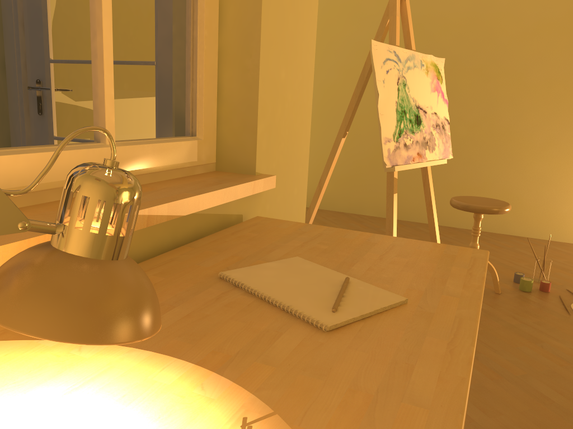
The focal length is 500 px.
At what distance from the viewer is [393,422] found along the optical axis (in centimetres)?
56

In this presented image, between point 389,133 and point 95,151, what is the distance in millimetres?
2078

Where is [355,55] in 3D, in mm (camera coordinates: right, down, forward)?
(668, -1538, 4793)

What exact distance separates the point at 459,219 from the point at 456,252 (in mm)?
3640

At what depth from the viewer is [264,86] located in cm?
154

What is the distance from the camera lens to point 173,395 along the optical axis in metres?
0.59

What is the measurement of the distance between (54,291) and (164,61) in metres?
1.09

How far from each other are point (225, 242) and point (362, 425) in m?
0.74

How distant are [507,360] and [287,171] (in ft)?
4.37

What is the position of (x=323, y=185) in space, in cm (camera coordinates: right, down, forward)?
(27, -21, 368)

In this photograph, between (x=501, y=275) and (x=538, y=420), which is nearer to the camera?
(x=538, y=420)

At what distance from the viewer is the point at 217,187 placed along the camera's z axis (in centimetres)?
131

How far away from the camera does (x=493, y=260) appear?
12.2ft

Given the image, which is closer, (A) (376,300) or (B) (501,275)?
(A) (376,300)

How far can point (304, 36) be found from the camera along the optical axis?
177cm

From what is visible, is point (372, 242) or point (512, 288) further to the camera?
point (512, 288)

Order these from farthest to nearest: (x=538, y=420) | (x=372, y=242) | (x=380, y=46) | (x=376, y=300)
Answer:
1. (x=380, y=46)
2. (x=538, y=420)
3. (x=372, y=242)
4. (x=376, y=300)

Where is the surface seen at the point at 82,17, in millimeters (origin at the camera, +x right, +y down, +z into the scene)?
(-435, -422, 1059)

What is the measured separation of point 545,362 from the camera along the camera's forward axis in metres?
2.20

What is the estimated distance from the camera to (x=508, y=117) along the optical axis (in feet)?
14.3

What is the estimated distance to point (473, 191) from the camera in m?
4.58

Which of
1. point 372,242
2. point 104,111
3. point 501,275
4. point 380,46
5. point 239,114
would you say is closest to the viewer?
point 104,111

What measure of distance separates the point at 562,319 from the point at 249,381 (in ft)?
8.53
